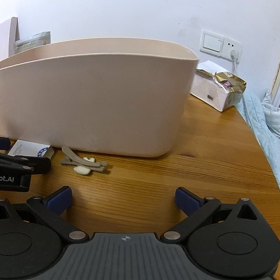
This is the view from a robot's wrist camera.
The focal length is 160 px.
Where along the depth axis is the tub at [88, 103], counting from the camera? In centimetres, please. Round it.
13 cm
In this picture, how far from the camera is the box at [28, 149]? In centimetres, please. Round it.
17 cm
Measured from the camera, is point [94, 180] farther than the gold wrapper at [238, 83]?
No
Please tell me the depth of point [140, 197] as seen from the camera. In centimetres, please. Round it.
15 cm
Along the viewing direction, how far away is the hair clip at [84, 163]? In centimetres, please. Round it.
16 cm
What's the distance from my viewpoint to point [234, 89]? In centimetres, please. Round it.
29 cm
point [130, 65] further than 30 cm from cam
No
